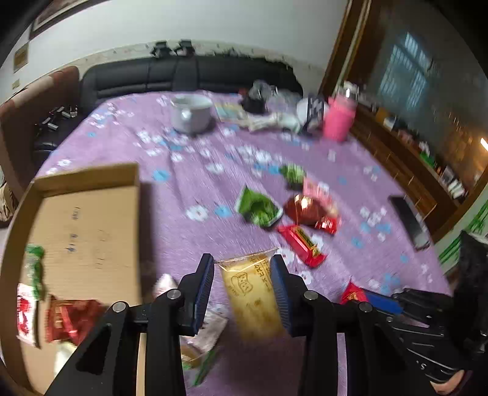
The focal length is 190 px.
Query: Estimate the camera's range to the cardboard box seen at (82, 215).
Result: 18.0 cm.
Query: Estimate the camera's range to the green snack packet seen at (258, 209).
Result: 22.7 cm.
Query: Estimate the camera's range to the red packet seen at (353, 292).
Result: 13.8 cm.
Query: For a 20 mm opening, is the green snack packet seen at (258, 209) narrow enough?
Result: No.
